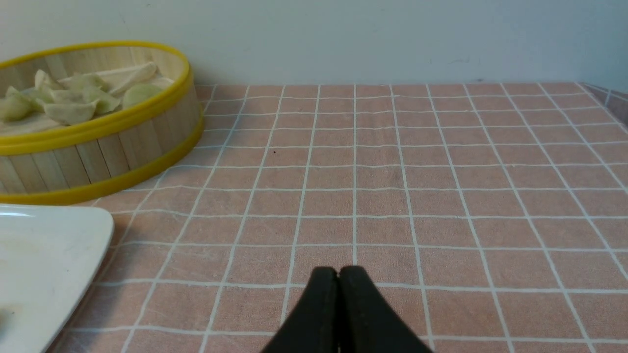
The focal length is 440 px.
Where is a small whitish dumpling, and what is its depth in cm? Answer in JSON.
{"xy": [140, 88], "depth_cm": 50.1}
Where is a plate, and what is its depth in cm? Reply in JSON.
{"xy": [55, 238], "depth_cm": 36.4}
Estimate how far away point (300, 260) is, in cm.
34.0
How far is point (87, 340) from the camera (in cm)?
29.0
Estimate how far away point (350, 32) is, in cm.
56.9
